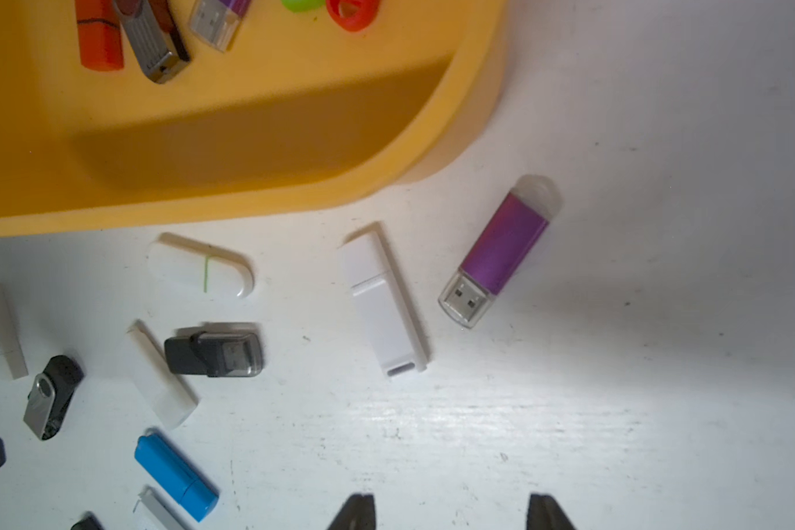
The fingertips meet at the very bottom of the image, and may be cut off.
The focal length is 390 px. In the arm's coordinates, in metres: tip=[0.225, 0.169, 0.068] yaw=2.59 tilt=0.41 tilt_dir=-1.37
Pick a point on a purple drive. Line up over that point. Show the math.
Purple drive: at (224, 15)
Going straight down, the gripper lands at: (486, 405)
Offset right in the image: about -0.103 m
Offset up in the image: about 0.139 m
Image right, in the arm's axes = (cos(yaw), sin(yaw)) = (cos(2.59), sin(2.59)) = (-0.852, 0.524)
Image up, in the arm's axes = (-sin(yaw), cos(yaw)) = (-0.524, -0.852)
Move = offset right * image right + offset up * image up = -0.103 * (-0.852, 0.524) + 0.139 * (-0.524, -0.852) = (0.015, -0.172) m
Target = tip + move = (0.225, 0.169) + (0.015, -0.172) = (0.240, -0.003) m
Length of the move = sqrt(0.015^2 + (-0.172)^2) = 0.173 m
Lined up to begin with (within 0.02 m)? 0.173 >= 0.02, so no
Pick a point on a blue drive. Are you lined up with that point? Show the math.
Blue drive: at (154, 454)
Going straight down, the gripper lands at: (486, 405)
Offset right in the image: about -0.173 m
Offset up in the image: about -0.045 m
Image right, in the arm's axes = (cos(yaw), sin(yaw)) = (cos(2.59), sin(2.59)) = (-0.852, 0.524)
Image up, in the arm's axes = (-sin(yaw), cos(yaw)) = (-0.524, -0.852)
Move = offset right * image right + offset up * image up = -0.173 * (-0.852, 0.524) + (-0.045) * (-0.524, -0.852) = (0.171, -0.052) m
Target = tip + move = (0.225, 0.169) + (0.171, -0.052) = (0.396, 0.117) m
Length of the move = sqrt(0.171^2 + (-0.052)^2) = 0.179 m
Lined up (within 0.02 m)? 0.179 >= 0.02, so no
